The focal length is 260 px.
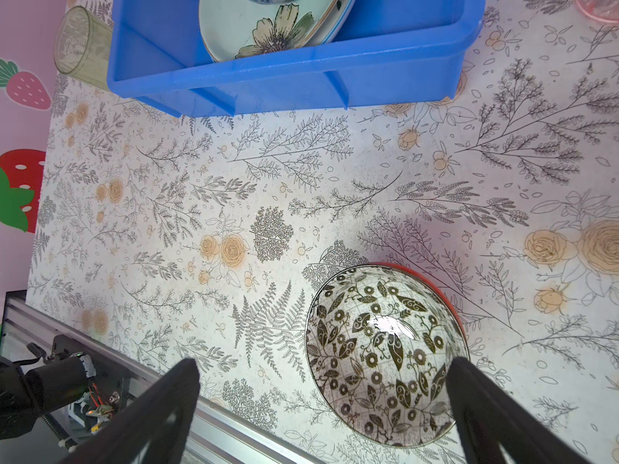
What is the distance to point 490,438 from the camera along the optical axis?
0.246ft

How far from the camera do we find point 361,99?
0.838ft

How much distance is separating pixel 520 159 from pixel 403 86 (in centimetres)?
11.6

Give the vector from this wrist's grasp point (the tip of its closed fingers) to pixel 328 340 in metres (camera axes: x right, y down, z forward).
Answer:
(0.013, 0.039, 0.130)

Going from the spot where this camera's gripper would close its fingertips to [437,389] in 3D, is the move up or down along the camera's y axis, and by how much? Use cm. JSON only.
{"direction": "down", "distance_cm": 5.8}

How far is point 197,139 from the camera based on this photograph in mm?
373

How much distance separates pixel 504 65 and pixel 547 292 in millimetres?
184

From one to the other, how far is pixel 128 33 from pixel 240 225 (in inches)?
9.31

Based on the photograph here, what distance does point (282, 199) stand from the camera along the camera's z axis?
0.31 m

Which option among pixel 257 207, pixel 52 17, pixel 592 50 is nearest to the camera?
pixel 592 50

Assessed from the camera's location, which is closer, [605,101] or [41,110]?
[605,101]

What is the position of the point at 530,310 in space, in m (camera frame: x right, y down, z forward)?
(0.180, 0.060, 0.204)

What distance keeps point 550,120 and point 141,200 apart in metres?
0.51

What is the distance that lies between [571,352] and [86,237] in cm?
66.4

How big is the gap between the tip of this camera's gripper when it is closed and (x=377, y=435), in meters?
0.13

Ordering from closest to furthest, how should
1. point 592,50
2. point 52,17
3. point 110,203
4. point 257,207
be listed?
point 592,50 < point 257,207 < point 110,203 < point 52,17

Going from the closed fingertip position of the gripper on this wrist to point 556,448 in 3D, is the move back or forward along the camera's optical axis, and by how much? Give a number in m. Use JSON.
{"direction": "back", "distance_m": 0.040}

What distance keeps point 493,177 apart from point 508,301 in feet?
0.33

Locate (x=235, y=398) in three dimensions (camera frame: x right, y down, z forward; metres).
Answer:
(-0.089, 0.190, 0.327)

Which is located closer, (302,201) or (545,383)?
(545,383)

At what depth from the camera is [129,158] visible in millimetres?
438

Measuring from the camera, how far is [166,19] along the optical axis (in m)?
0.34

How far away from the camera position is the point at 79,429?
17.74 inches

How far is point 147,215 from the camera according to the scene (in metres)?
0.41

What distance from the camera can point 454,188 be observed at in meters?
0.23

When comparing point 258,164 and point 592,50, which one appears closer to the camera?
point 592,50

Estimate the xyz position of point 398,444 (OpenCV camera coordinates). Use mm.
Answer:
(60, 133, 175)
